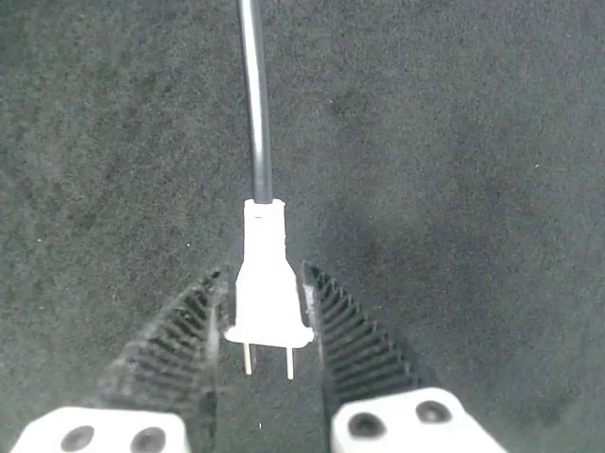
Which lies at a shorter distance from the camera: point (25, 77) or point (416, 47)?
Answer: point (25, 77)
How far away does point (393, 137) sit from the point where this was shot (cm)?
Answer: 20.0 cm
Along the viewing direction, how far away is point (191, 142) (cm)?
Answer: 17.8 cm
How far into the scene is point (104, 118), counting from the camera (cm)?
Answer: 16.9 cm
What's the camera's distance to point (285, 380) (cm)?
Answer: 20.1 cm
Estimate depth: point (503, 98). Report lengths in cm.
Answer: 21.1 cm
